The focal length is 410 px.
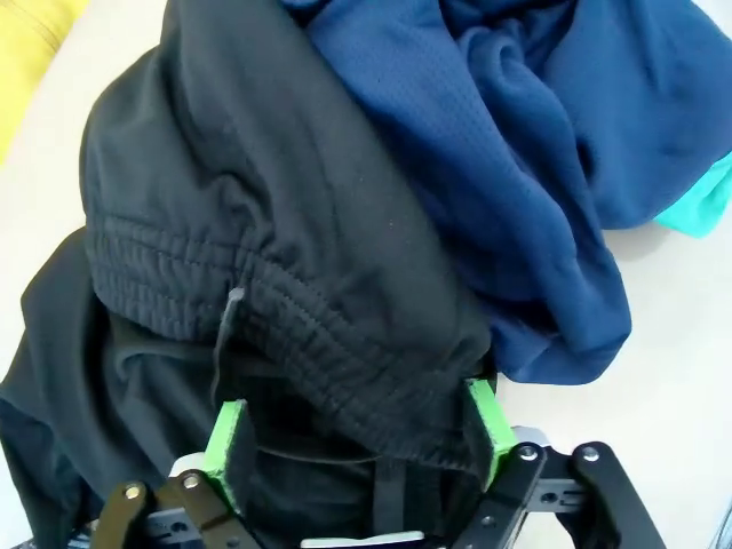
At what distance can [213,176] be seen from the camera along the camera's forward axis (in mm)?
110

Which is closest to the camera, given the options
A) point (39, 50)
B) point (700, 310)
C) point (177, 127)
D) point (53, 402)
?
point (177, 127)

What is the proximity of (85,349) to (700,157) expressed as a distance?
26.3cm

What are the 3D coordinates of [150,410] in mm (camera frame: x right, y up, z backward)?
(-79, -49, -135)

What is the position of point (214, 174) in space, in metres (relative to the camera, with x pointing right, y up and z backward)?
(-0.042, 0.030, -0.110)

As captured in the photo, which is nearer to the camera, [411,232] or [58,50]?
[411,232]

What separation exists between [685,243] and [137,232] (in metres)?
0.293

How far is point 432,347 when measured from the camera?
4.40 inches

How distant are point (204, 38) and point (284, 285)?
0.075 m

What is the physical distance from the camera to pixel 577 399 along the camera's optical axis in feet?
0.662

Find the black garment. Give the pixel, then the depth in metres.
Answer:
(229, 136), 0.105 metres

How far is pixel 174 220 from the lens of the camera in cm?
11.0

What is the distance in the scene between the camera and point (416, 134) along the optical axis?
99mm

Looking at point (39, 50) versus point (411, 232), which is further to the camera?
point (39, 50)

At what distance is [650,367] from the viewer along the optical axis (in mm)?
204

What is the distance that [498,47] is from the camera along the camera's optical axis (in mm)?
95

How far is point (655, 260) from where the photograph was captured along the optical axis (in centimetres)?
20.8

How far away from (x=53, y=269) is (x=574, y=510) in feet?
0.734

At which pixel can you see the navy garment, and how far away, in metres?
(514, 172), 0.095 metres
